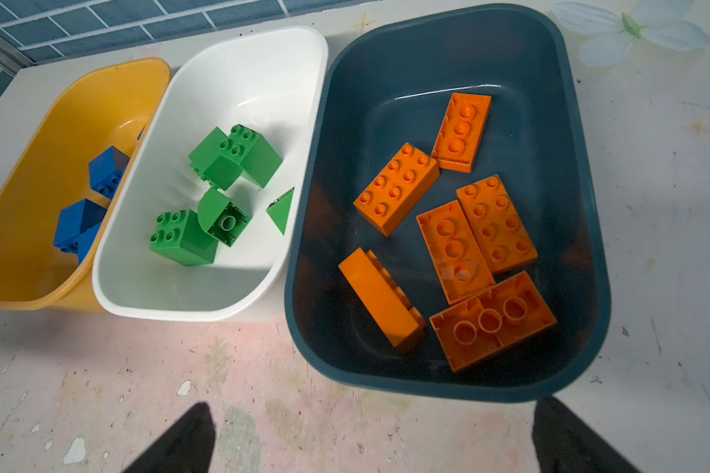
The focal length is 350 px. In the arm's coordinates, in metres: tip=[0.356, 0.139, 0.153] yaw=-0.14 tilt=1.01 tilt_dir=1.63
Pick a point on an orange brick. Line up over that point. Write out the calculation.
Orange brick: at (479, 327)
Spot straight below the gripper: (436, 420)
Error right in the picture ≈ 0.032 m
Error up in the picture ≈ 0.044 m
Picture right, in the arm's axes = (cos(yaw), sin(yaw)) = (cos(-0.14), sin(-0.14)) = (0.990, -0.140)
Picture up, in the arm's axes = (-sin(yaw), cos(yaw)) = (0.140, 0.990)
Move = error right * picture right + error up * picture up = 0.032 * (0.990, -0.140) + 0.044 * (0.140, 0.990) = (0.038, 0.039) m
New position = tip + move = (0.356, 0.139) + (0.038, 0.039) = (0.394, 0.178) m
Length of the move = sqrt(0.038^2 + 0.039^2) = 0.054 m
Lined up before the move (within 0.02 m)? 0.054 >= 0.02, so no
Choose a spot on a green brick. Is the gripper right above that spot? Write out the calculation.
Green brick: at (178, 240)
Spot straight below the gripper: (436, 420)
Error right in the picture ≈ -0.186 m
Error up in the picture ≈ 0.119 m
Picture right, in the arm's axes = (cos(yaw), sin(yaw)) = (cos(-0.14), sin(-0.14)) = (0.990, -0.140)
Picture up, in the arm's axes = (-sin(yaw), cos(yaw)) = (0.140, 0.990)
Move = error right * picture right + error up * picture up = -0.186 * (0.990, -0.140) + 0.119 * (0.140, 0.990) = (-0.167, 0.144) m
New position = tip + move = (0.356, 0.139) + (-0.167, 0.144) = (0.189, 0.283) m
Length of the move = sqrt((-0.167)^2 + 0.144^2) = 0.221 m
Lined up (within 0.02 m)? 0.221 >= 0.02, so no
